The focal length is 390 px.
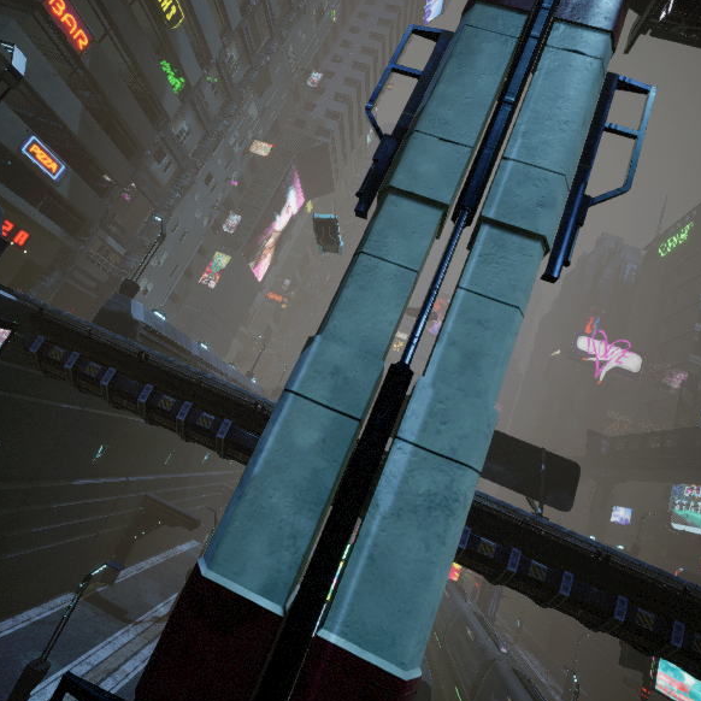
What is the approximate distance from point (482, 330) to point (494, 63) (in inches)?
150

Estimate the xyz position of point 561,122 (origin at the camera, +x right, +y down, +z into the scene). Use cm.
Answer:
(266, -287, 471)

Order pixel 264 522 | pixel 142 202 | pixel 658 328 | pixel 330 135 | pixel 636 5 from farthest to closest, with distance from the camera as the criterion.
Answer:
pixel 658 328 > pixel 330 135 > pixel 142 202 > pixel 636 5 > pixel 264 522

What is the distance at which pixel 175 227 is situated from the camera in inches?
1397

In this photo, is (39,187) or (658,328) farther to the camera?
(658,328)

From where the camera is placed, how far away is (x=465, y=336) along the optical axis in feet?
13.3

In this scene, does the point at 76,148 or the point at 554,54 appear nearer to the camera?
the point at 554,54

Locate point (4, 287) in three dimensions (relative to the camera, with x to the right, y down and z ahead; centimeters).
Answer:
(-1036, -191, 1175)

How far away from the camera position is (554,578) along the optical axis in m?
9.78

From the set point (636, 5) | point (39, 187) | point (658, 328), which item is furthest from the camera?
point (658, 328)

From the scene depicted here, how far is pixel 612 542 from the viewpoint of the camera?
65238mm

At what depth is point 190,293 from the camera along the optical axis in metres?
43.0

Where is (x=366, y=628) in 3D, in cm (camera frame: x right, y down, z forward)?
(14, 236, 334)

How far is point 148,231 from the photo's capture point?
3023 centimetres

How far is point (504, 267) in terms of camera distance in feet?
13.9

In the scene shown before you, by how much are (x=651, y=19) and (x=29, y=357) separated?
23875mm

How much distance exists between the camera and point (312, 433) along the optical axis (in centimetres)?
381

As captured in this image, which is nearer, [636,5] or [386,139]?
[386,139]

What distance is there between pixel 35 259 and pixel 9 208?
4.21 meters

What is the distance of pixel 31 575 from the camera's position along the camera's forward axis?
56.8 ft

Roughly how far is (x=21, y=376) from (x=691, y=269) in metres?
98.6

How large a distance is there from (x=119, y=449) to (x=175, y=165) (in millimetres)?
24370

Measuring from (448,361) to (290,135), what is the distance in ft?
174
